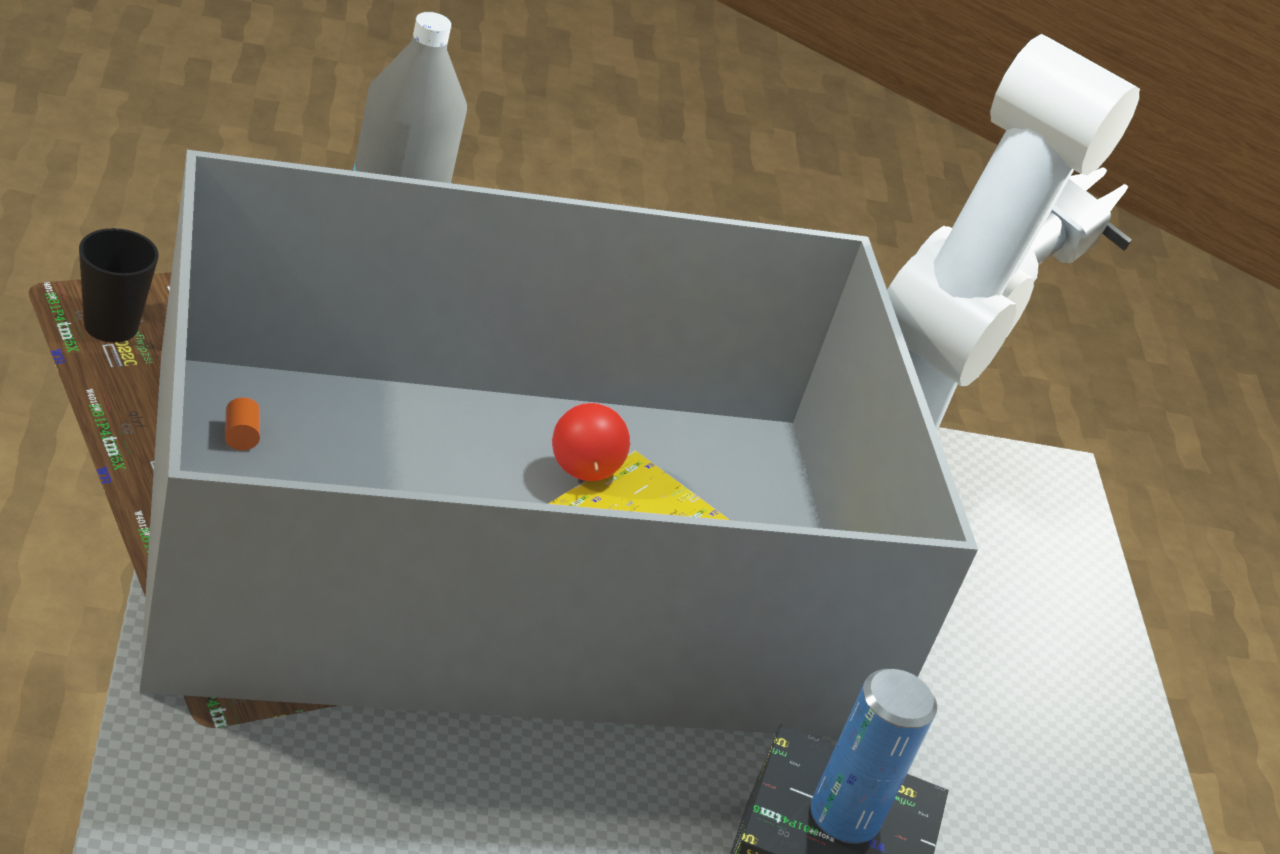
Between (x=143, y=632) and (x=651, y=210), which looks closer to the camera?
(x=143, y=632)

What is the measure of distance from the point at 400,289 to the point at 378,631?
1.294 ft

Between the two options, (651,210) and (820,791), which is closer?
(820,791)

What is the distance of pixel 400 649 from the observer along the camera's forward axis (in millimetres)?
1579

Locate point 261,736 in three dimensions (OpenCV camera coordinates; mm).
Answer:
(-283, 231, 1571)

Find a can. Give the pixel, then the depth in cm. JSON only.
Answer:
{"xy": [873, 755], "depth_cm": 144.3}

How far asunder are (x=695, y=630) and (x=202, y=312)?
1.790ft

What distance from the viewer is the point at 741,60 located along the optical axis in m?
4.489

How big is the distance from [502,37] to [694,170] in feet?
1.751

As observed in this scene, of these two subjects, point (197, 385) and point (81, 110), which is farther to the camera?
point (81, 110)

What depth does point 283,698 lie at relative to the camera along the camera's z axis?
5.244ft

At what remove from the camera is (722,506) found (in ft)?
6.214

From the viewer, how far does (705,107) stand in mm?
4302

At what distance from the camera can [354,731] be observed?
1.596m

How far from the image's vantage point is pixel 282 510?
1.471 m

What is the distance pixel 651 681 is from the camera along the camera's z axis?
64.55 inches

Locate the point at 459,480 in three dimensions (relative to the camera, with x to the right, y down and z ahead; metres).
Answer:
(-0.157, 0.047, 1.835)

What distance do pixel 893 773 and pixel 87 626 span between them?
1.675 metres
